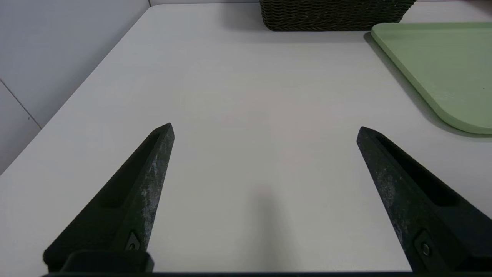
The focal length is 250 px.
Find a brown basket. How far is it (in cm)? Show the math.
Location: (289, 14)
Edges: (262, 15), (403, 15)
Apparent size = 403 - 262 = 141 px
True size ≈ 23.8 cm
Depth = focal length × true size / apparent size = 250 × 23.8 / 141 = 42.2 cm
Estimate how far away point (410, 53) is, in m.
0.369
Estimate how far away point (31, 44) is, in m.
0.275
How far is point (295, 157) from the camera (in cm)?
23.2
